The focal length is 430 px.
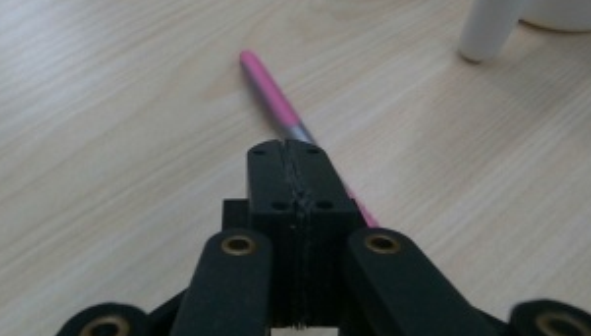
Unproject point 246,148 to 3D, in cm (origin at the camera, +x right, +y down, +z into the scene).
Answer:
(-2.0, -0.8, 17.1)

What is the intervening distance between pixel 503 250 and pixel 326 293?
9.6 cm

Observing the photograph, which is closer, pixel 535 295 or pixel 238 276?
pixel 238 276

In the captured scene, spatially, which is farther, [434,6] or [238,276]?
[434,6]

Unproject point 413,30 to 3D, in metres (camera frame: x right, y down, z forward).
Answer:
(0.055, -0.066, 0.206)

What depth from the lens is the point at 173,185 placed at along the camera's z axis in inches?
6.34

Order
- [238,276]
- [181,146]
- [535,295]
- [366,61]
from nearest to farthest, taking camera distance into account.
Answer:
[238,276], [535,295], [181,146], [366,61]

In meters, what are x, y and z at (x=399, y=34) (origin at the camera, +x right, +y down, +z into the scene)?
(0.049, -0.063, 0.204)

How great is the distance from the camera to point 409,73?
192mm

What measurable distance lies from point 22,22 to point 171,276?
164 millimetres

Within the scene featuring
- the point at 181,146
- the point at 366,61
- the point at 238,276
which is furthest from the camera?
the point at 366,61

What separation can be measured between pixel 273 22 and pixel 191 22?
0.042 metres

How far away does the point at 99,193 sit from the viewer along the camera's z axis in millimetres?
158

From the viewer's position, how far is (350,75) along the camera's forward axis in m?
0.191

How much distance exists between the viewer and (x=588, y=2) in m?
0.193

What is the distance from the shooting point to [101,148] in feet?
0.553

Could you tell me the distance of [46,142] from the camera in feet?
0.556

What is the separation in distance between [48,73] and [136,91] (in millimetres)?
47

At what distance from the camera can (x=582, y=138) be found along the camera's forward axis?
0.177m

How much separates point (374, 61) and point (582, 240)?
0.103 m

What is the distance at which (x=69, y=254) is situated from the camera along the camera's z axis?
146mm

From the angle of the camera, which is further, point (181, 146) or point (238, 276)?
point (181, 146)
